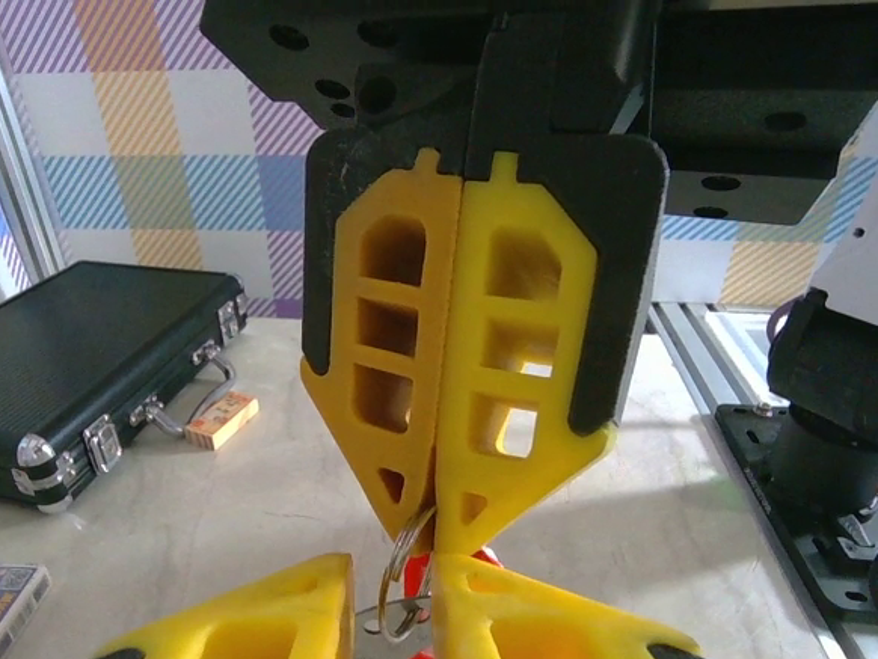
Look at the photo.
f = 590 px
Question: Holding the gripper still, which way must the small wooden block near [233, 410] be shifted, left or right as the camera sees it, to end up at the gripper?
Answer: right

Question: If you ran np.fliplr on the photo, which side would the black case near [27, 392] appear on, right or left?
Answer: right

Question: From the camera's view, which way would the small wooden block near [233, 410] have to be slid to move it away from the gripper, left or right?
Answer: left

